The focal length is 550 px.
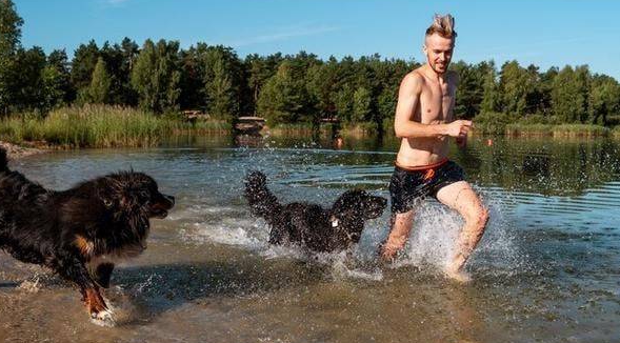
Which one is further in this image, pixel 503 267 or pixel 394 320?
pixel 503 267

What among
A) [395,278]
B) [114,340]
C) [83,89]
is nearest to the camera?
[114,340]

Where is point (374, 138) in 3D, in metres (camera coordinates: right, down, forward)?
(6.30, -3.25, 53.88)

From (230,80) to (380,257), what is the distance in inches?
2998

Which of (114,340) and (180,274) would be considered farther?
(180,274)

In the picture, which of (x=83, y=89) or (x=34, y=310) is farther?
(x=83, y=89)

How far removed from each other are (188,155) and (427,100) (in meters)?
17.6

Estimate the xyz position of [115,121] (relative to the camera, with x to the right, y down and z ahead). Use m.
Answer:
(-9.68, -2.49, 27.42)

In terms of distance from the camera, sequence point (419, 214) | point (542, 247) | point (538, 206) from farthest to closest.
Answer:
point (538, 206) → point (419, 214) → point (542, 247)

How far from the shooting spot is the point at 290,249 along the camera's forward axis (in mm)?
6607

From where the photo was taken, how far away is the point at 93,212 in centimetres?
418

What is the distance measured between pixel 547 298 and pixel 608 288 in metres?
0.75

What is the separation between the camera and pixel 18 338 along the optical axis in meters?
3.78

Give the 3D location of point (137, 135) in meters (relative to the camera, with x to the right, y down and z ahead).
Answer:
(-8.74, -1.84, 27.92)

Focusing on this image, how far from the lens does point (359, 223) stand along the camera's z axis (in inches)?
237

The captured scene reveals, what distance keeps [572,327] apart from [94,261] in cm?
368

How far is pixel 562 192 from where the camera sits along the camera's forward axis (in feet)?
40.5

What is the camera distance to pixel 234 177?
14.1 meters

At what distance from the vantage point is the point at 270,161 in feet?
70.4

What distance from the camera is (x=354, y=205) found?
6.00 meters

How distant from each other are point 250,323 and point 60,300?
169cm

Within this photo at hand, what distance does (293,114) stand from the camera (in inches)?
2894

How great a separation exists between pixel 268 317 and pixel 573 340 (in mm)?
2258
